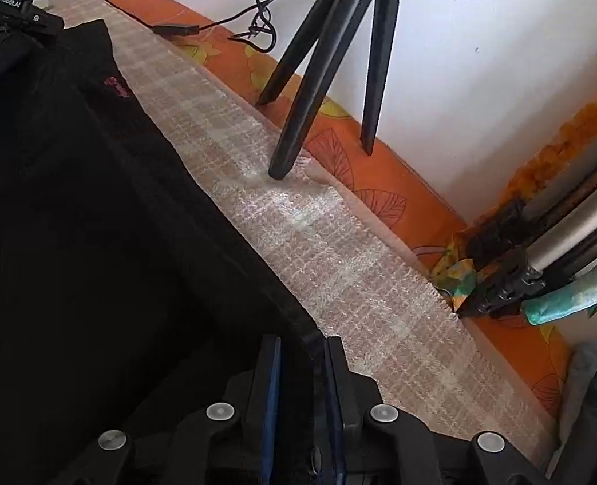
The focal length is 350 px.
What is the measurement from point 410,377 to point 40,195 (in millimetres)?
263

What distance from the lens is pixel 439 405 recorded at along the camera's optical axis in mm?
194

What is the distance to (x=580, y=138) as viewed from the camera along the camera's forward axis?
160 mm

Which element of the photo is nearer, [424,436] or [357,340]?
[424,436]

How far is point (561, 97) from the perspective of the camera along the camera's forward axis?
17.8cm

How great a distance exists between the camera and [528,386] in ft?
0.730

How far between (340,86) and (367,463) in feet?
1.066

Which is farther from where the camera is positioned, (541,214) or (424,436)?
(541,214)

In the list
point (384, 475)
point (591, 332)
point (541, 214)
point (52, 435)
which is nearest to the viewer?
point (384, 475)

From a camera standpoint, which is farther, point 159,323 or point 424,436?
point 159,323

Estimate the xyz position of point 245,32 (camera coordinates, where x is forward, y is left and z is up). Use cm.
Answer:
(37.6, 6.5, 25.7)

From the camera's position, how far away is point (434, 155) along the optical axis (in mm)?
283

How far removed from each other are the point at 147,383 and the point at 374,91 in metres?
0.253

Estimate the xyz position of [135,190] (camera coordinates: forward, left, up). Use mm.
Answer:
(206, 103, 33)

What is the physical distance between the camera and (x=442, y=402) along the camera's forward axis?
0.641 ft

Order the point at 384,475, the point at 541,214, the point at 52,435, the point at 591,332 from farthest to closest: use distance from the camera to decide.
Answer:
the point at 591,332 > the point at 541,214 > the point at 52,435 > the point at 384,475

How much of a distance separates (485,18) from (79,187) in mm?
301

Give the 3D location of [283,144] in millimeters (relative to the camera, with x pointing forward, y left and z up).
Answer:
(247, 11, 70)

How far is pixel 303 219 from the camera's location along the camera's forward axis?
0.790ft

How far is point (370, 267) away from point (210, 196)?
117 millimetres

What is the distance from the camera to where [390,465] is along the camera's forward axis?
6.1cm

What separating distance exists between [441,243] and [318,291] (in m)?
0.122

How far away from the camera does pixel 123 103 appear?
0.254m
